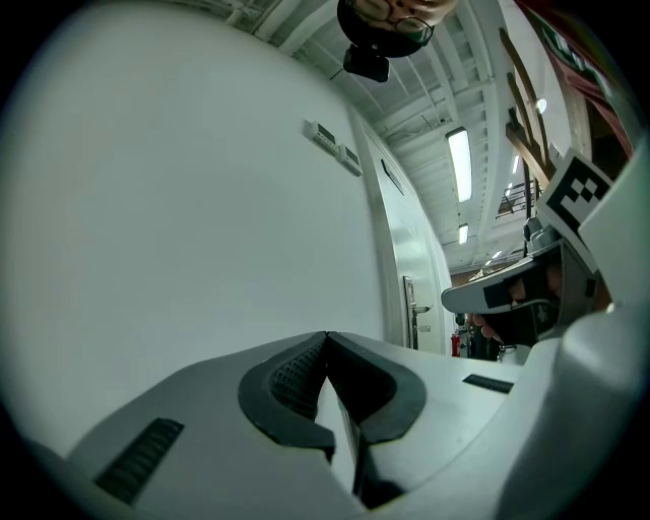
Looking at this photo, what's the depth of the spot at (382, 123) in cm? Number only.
118.1

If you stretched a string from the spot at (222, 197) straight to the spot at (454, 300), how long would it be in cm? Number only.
31.5

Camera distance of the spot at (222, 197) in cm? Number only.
15.9

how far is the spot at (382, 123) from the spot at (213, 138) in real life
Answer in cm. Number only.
172.9

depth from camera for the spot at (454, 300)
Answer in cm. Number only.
15.7

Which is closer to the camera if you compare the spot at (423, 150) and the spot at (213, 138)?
spot at (213, 138)

